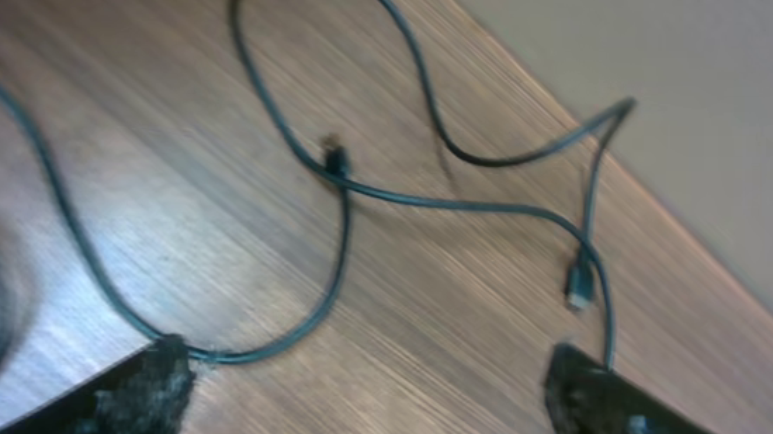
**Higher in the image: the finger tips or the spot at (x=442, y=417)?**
The finger tips.

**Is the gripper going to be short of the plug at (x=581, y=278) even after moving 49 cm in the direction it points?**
No.

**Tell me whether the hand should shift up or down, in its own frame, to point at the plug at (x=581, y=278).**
down

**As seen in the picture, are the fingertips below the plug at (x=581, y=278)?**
Yes.

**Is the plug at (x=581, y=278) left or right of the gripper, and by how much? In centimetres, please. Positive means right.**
15.6

